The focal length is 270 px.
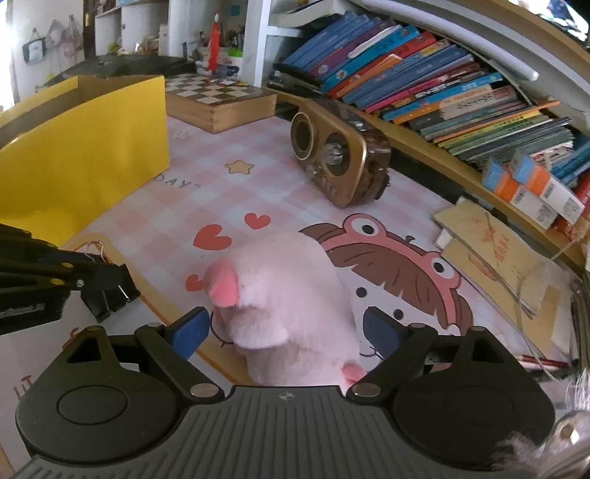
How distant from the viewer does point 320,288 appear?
135mm

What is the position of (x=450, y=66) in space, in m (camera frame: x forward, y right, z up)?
(0.305, 0.260, 0.280)

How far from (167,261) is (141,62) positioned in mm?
728

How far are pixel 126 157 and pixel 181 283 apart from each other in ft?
0.498

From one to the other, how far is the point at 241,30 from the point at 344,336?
2.856 feet

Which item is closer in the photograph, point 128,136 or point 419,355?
point 419,355

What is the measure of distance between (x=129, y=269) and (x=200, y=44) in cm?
78.8

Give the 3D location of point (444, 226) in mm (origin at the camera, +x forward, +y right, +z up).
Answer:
(292, 193, 23)

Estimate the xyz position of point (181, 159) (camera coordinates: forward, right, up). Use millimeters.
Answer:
(326, -132, 111)

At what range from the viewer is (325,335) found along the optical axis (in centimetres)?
12.8

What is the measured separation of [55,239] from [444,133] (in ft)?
1.803

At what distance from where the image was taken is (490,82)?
0.906ft

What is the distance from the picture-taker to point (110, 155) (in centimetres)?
22.1

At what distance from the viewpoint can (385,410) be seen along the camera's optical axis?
5.0 cm

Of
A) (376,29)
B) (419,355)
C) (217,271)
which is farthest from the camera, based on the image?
(376,29)

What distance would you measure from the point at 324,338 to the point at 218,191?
211mm

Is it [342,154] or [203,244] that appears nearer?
[203,244]

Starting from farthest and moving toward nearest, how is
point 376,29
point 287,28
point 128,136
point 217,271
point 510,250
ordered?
1. point 287,28
2. point 376,29
3. point 510,250
4. point 128,136
5. point 217,271

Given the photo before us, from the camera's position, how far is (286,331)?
12.5 centimetres

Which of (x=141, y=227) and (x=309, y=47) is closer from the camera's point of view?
(x=141, y=227)

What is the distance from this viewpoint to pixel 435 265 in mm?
254

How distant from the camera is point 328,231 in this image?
266mm

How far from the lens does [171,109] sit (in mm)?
411
